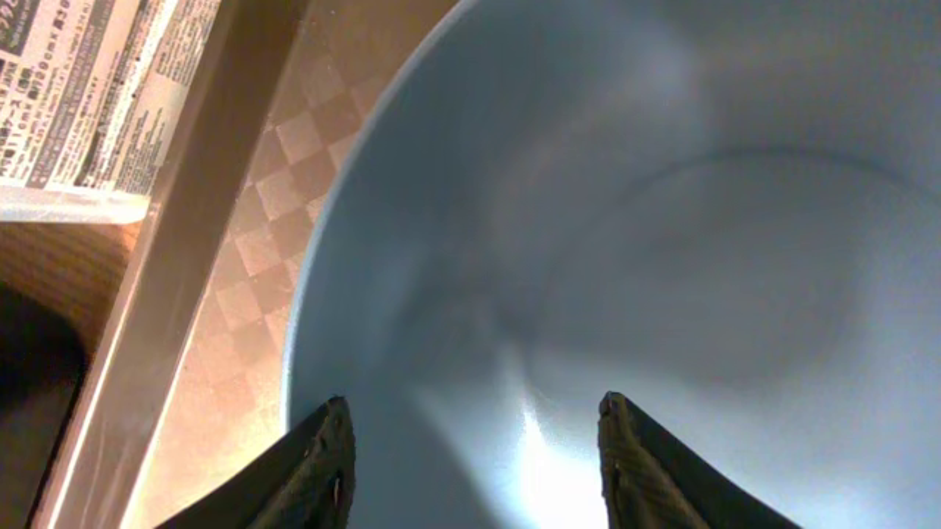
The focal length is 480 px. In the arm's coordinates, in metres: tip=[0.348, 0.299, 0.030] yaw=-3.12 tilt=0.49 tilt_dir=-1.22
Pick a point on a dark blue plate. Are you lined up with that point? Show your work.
Dark blue plate: pixel (632, 221)
Going straight down, the gripper lands at: (483, 403)
Offset right in the picture: about 0.037 m
Offset up in the picture: about 0.046 m
Picture right, in the arm's axes = (cos(yaw), sin(yaw)) = (cos(-3.12), sin(-3.12)) = (-1.000, -0.022)
Picture up, in the arm's axes = (-sin(yaw), cos(yaw)) = (0.022, -1.000)
Move = offset right * picture right + offset up * picture up = 0.037 * (-1.000, -0.022) + 0.046 * (0.022, -1.000) = (-0.036, -0.047) m
Target = tip + move = (0.348, 0.299) + (-0.036, -0.047) = (0.312, 0.252) m
Length of the move = sqrt((-0.036)^2 + (-0.047)^2) = 0.059 m
Lined up (within 0.02 m)? 0.059 >= 0.02, so no
